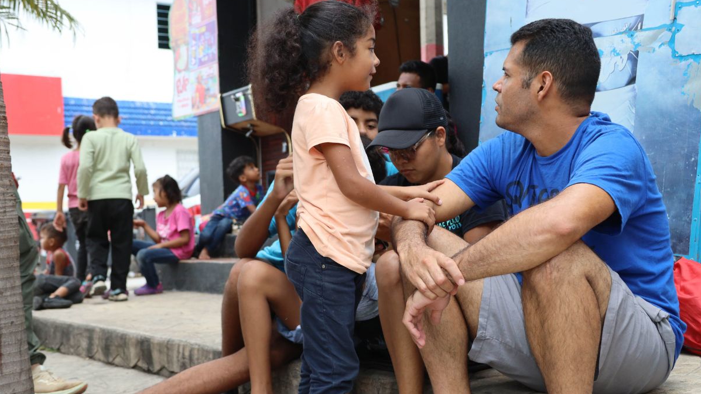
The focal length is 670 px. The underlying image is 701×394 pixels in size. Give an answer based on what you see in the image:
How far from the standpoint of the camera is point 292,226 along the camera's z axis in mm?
2972

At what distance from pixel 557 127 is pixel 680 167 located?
1.34 metres

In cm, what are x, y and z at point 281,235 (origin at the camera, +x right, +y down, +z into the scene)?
(-29, 16, 278)

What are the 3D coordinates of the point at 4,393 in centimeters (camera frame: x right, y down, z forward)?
(-128, 73, 246)

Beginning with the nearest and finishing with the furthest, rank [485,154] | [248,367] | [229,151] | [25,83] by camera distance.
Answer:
[485,154]
[248,367]
[229,151]
[25,83]

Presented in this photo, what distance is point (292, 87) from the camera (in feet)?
8.26

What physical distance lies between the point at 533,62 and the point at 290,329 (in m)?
1.46

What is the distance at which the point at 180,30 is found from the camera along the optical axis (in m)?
9.20

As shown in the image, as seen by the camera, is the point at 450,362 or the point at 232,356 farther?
the point at 232,356

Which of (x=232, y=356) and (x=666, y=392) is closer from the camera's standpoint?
(x=666, y=392)

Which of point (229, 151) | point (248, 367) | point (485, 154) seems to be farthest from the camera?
point (229, 151)

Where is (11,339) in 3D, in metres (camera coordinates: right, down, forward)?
(-1.27, 0.53, 2.48)

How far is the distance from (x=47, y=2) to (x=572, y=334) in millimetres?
8458

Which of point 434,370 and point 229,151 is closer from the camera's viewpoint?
point 434,370

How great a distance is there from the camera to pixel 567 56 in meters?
2.08

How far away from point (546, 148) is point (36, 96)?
17.8m

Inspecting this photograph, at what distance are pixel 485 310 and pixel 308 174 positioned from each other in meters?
0.77

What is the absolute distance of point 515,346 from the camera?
2.01 m

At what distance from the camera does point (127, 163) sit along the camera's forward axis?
631cm

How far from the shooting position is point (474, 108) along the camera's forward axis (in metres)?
4.61

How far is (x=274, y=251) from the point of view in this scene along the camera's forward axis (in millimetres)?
2909

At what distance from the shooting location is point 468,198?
2.43 m

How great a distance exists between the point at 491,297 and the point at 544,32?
85 centimetres
